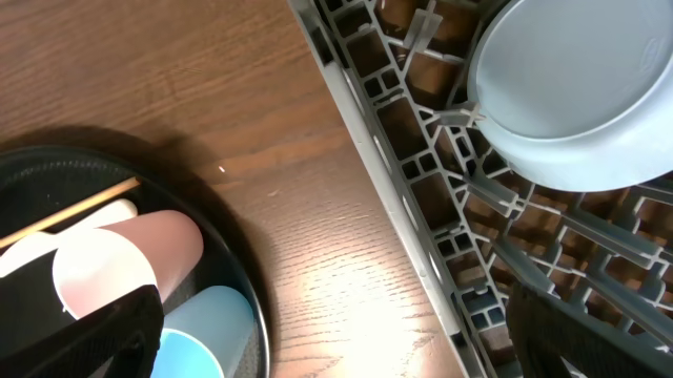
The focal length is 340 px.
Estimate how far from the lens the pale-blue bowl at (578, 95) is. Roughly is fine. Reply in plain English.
Looks like 15 centimeters.
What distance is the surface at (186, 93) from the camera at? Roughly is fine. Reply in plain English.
I'd estimate 28 centimeters.
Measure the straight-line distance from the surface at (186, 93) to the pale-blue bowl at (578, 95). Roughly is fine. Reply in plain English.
Estimated: 27 centimeters.
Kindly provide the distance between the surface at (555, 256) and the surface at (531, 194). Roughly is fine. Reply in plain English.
roughly 5 centimeters
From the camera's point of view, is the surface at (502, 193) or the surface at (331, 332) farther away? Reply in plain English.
The surface at (331, 332) is further.
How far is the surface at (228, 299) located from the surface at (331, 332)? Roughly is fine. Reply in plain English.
Just about 10 centimeters.
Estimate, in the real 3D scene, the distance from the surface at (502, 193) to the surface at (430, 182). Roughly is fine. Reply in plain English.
I get 8 centimeters.
